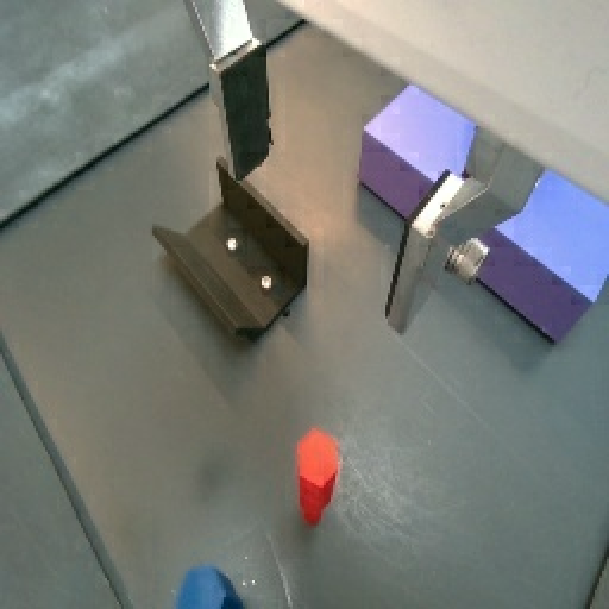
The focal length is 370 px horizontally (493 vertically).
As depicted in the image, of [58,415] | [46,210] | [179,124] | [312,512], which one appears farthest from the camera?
[179,124]

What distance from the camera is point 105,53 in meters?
0.439

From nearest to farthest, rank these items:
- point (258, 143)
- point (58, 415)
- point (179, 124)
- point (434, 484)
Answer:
point (258, 143), point (434, 484), point (58, 415), point (179, 124)

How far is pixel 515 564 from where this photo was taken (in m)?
0.259

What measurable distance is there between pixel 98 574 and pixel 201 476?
0.079 metres

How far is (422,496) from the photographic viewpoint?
0.279m

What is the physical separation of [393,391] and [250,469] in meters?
0.128

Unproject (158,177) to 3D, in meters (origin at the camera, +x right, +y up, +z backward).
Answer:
(-0.161, 0.110, -0.428)

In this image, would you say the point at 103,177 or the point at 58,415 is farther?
the point at 103,177

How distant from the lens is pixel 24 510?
0.817 ft

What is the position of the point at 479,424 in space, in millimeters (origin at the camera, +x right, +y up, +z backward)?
(149, -74, -302)

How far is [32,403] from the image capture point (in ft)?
1.019

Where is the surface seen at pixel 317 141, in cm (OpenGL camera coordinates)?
(2.4, 15.0, -45.4)

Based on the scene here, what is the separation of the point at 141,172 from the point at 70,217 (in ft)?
0.279

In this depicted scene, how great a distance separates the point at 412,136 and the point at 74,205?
0.368 metres

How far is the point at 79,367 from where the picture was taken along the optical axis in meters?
0.325

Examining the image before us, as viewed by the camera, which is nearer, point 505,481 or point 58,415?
point 505,481

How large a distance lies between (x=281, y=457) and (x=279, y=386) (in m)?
0.046

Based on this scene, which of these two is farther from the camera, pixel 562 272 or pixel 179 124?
pixel 179 124

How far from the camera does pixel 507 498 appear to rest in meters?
0.278

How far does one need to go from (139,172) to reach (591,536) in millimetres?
493

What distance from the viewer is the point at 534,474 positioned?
0.285 metres

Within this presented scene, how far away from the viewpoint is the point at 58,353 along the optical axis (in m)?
0.331
